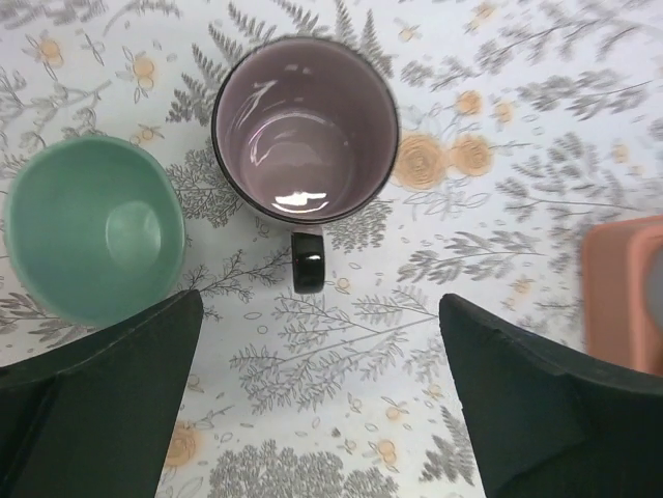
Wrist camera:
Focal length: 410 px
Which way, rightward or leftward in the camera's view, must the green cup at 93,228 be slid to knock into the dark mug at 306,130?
rightward
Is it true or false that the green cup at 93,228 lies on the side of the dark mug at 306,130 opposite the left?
false
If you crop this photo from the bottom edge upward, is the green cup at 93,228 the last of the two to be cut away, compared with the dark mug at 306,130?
no
